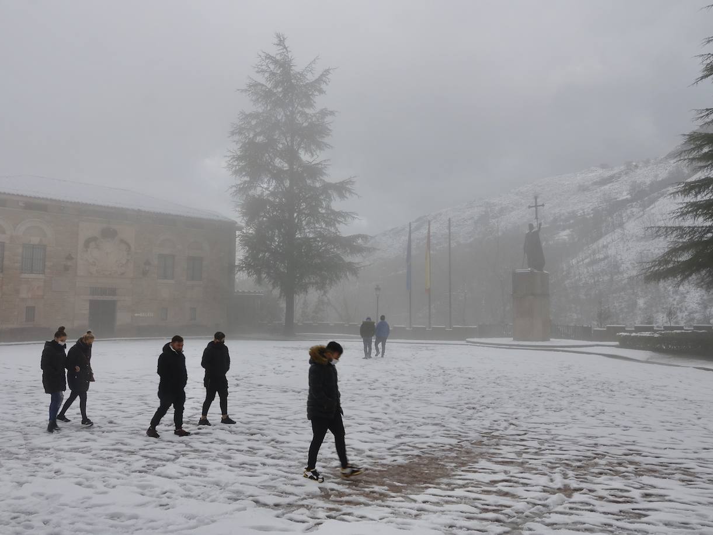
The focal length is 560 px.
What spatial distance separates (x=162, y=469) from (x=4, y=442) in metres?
2.83

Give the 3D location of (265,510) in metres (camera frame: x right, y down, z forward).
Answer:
(-0.81, 2.18, 5.02)

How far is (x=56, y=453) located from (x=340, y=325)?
34950 mm

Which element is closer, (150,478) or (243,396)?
(150,478)

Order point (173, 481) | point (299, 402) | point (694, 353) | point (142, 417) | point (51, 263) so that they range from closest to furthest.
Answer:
point (173, 481)
point (142, 417)
point (299, 402)
point (694, 353)
point (51, 263)

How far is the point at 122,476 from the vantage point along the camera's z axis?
237 inches

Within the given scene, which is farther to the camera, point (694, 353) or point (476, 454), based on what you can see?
point (694, 353)

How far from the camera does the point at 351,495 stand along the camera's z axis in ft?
18.1

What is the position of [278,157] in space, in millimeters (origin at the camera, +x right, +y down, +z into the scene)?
(-5075, -7135, 36252)

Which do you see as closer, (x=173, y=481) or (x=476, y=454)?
(x=173, y=481)

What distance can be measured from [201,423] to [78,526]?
13.3 feet

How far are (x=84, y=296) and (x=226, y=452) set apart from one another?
1222 inches

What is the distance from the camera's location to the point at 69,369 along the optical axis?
8.81 m

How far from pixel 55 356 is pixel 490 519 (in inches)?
267

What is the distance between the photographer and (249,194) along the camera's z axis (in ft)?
122

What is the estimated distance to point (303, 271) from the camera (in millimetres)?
34431

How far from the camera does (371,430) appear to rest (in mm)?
8480

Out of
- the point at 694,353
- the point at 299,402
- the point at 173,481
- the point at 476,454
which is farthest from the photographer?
the point at 694,353

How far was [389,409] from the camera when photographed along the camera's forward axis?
33.7 ft

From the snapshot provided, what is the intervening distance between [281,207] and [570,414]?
2779cm

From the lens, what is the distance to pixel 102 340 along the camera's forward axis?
31.8 meters

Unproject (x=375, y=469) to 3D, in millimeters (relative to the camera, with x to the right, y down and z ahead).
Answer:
(220, 2319, 6449)

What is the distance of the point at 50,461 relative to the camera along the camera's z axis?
6.57 meters
